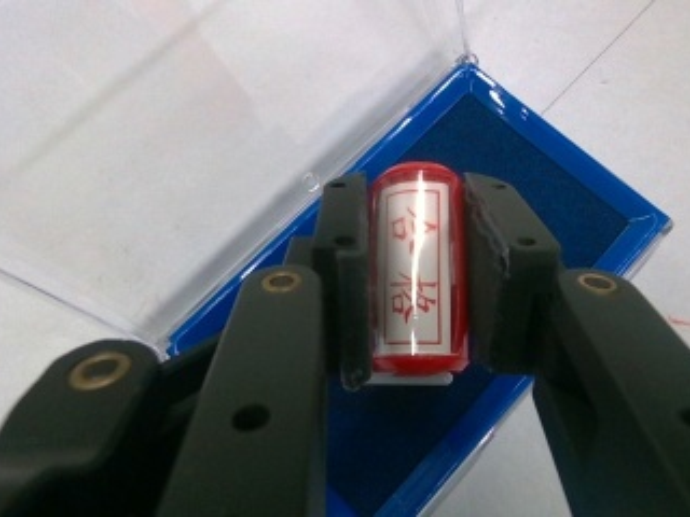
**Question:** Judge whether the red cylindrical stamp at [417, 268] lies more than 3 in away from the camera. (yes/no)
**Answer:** Yes.

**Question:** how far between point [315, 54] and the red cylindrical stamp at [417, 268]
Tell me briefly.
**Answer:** Somewhere around 4.4 in.

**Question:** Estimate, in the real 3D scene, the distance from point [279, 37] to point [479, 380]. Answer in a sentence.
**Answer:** The distance is about 5.7 in.

